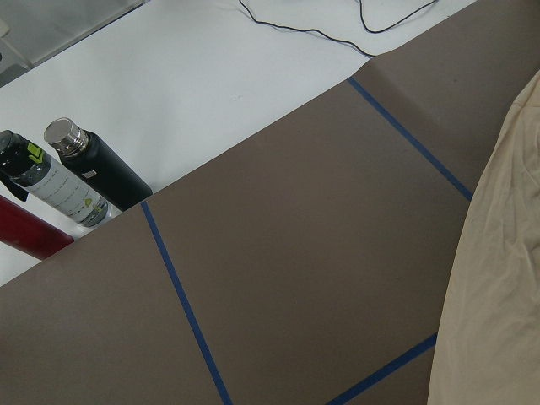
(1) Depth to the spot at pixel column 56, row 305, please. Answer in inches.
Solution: Roughly 23 inches
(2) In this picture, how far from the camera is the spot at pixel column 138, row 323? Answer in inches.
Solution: Roughly 22 inches
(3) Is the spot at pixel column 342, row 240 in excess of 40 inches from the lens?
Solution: No
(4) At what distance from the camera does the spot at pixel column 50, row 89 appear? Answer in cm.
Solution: Roughly 101 centimeters
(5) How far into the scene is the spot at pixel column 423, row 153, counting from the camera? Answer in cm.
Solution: Roughly 57 centimeters
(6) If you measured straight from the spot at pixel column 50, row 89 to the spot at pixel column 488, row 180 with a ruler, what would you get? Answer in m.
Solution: Roughly 1.02 meters
